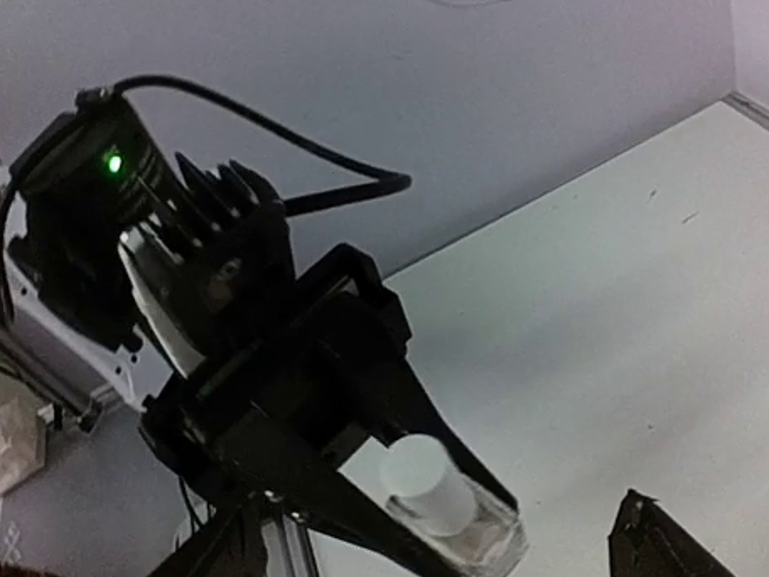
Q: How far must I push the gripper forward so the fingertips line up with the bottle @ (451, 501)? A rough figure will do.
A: Roughly 0.03 m.
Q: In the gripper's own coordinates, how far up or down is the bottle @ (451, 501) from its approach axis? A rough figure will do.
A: 0.03 m down.
